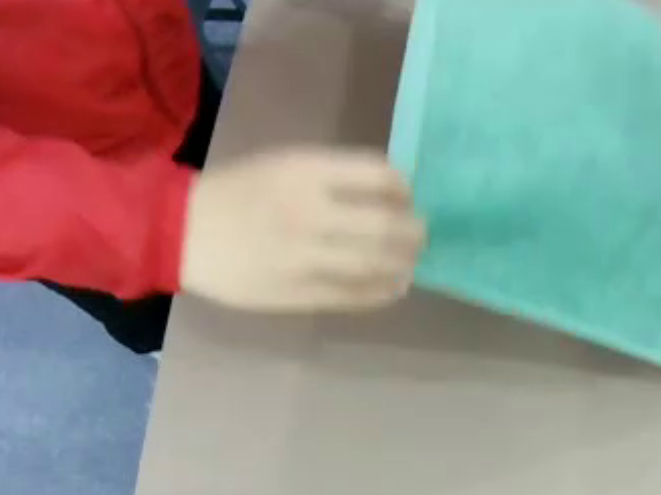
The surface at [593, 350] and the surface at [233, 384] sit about 12.4 inches from each other.
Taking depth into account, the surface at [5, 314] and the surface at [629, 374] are 64.9 inches apart.
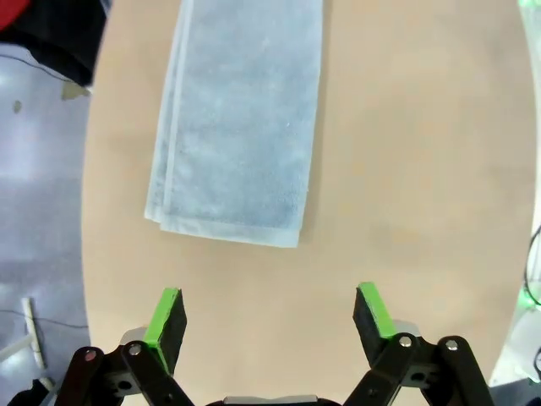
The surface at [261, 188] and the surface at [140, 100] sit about 7.1 inches from each other.
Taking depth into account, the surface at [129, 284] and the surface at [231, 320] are 5.3 inches apart.
